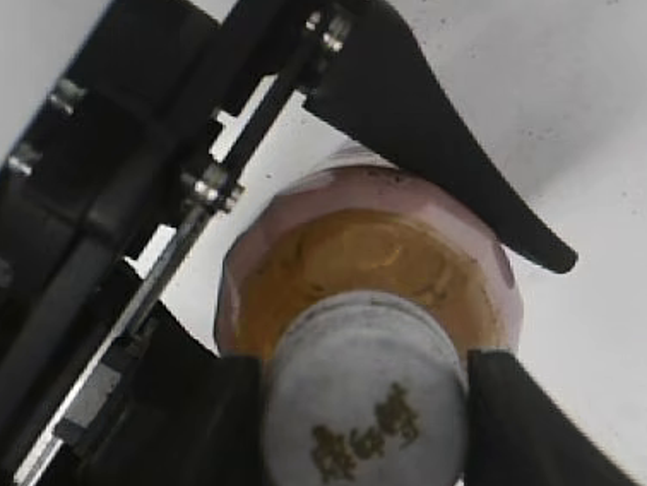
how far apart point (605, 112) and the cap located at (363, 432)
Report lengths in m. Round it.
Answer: It comes to 0.24m.
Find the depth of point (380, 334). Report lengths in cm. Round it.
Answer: That's 11cm.
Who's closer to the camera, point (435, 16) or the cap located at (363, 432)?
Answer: That's the cap located at (363, 432).
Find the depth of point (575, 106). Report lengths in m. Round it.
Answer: 0.31m or so.
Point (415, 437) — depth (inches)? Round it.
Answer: 4in, roughly.
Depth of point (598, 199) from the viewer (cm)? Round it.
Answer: Looks like 31cm.
